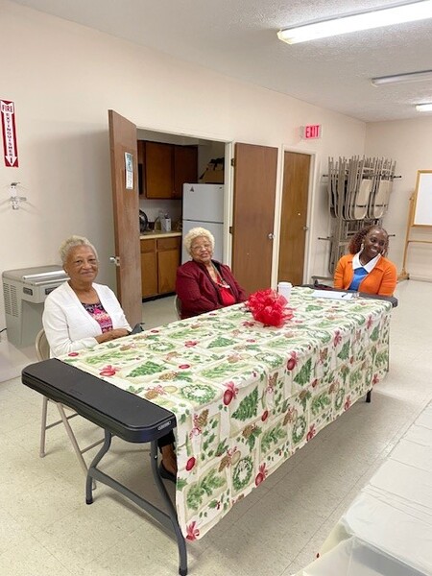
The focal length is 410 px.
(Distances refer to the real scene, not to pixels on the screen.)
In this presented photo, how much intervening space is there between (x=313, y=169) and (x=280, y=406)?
5.10 metres

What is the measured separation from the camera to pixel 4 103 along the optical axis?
282 centimetres

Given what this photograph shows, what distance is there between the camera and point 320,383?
2055 mm

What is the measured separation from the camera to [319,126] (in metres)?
5.66

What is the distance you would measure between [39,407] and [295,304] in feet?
6.06

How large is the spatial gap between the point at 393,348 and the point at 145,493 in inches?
111

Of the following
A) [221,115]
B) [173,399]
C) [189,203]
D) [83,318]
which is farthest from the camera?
[189,203]

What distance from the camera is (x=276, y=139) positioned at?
17.4 ft

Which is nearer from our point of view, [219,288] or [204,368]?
[204,368]

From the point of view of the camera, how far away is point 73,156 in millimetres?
3273

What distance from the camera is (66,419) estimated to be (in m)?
1.96

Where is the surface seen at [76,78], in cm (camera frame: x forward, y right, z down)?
(317, -108, -163)

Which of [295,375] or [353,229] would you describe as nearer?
[295,375]

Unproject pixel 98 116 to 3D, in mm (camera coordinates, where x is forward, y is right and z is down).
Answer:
(3373, -969, -1411)

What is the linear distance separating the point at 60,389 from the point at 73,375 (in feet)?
0.30

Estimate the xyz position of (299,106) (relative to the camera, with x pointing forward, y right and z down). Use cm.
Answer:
(556, 113, -247)

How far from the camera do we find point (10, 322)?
3055 mm

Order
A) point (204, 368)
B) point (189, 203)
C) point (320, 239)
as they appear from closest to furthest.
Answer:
point (204, 368) < point (189, 203) < point (320, 239)

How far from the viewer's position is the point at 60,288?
2174 millimetres

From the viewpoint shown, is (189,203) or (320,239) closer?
(189,203)

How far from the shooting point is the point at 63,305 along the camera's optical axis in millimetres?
2115

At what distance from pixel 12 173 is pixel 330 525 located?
9.67 ft

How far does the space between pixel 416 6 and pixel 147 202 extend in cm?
419
